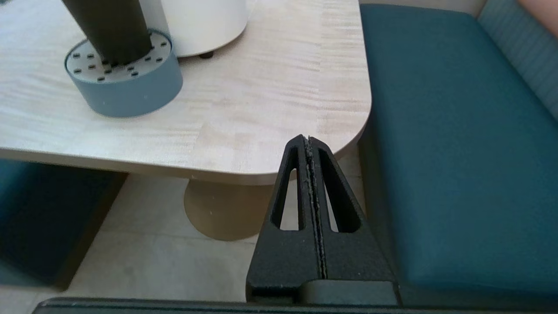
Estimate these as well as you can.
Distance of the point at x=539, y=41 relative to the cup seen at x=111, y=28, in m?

Approximately 1.172 metres.

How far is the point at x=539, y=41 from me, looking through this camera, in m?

Approximately 0.879 metres.

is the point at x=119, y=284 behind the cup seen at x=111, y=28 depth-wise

Yes.

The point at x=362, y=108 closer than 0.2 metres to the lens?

No.

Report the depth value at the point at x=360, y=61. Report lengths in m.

Approximately 0.400 metres.

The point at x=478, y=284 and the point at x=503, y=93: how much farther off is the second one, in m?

Approximately 0.310 metres.

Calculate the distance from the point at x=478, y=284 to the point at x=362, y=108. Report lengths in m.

Approximately 0.469 metres.

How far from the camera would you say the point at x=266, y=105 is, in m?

Approximately 0.342 metres.

